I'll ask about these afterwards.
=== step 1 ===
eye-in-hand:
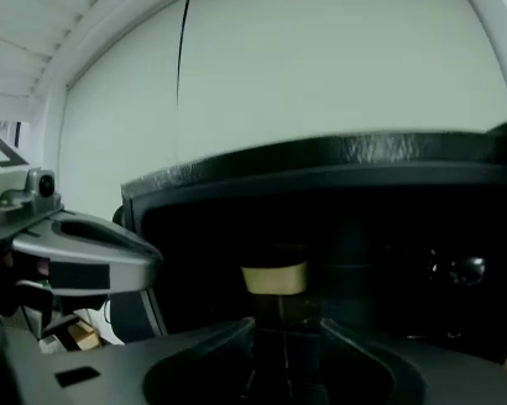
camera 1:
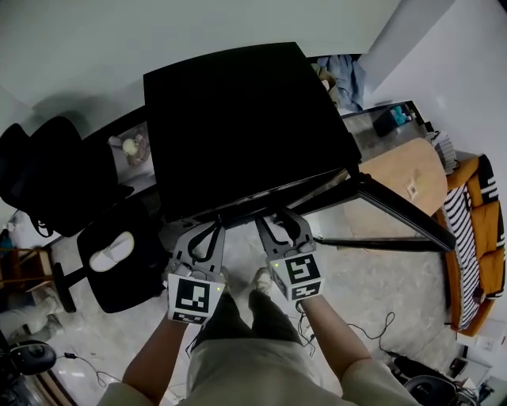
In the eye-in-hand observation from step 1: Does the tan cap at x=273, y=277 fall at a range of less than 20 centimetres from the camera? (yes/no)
No.

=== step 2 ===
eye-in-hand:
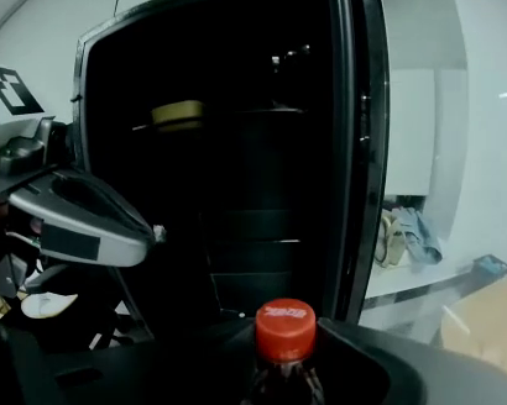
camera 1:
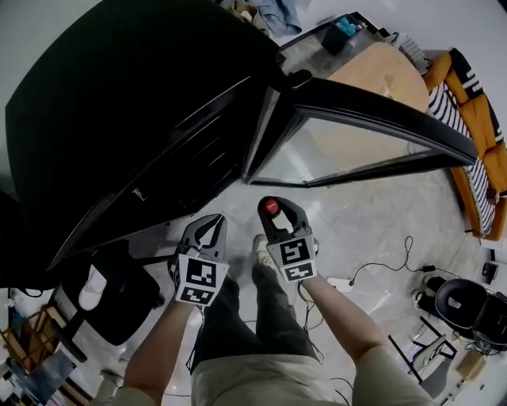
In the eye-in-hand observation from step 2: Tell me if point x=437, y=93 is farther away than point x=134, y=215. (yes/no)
Yes.

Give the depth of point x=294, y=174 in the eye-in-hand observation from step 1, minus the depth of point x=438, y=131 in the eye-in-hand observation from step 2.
-65.7 centimetres.

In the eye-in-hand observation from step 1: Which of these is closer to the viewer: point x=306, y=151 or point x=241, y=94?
Point x=306, y=151.

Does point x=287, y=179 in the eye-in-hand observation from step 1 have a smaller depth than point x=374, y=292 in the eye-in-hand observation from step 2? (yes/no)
Yes.

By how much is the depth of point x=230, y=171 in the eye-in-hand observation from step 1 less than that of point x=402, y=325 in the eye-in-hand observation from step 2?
53.6 centimetres.

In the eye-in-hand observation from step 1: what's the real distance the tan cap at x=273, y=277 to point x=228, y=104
85.8 centimetres.

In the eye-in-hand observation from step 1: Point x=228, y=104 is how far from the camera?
87.1 centimetres.

